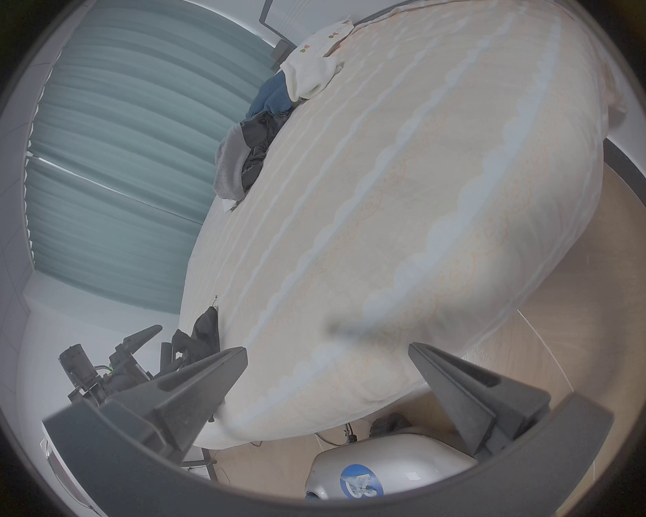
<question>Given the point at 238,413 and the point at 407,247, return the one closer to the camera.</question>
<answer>point at 407,247</answer>
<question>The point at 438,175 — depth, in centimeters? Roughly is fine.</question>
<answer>9</answer>
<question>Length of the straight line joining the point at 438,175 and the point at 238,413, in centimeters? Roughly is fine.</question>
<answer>35</answer>
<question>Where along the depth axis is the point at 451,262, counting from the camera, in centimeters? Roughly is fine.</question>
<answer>8</answer>
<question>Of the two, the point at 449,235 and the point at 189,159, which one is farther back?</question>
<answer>point at 189,159</answer>
